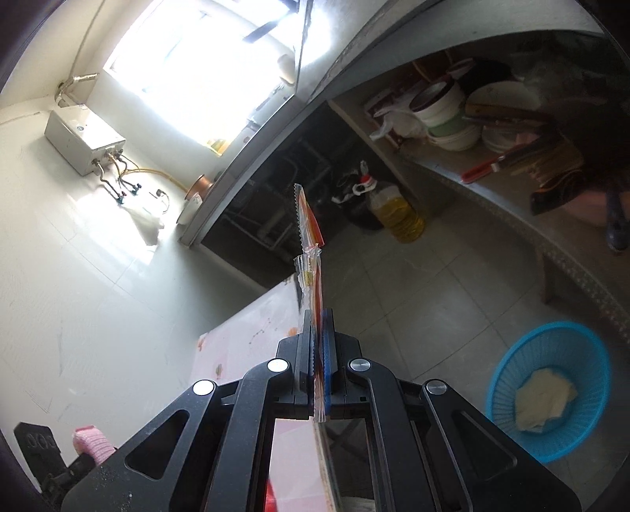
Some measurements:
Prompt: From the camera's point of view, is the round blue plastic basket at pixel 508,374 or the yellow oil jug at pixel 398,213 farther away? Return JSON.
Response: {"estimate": "yellow oil jug"}

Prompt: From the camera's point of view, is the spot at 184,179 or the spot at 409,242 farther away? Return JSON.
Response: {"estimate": "spot at 184,179"}

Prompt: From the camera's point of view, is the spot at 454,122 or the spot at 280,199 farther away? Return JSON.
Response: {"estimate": "spot at 280,199"}

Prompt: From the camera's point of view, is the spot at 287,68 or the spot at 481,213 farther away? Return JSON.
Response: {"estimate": "spot at 287,68"}

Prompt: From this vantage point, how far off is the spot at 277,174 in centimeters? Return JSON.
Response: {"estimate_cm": 131.5}

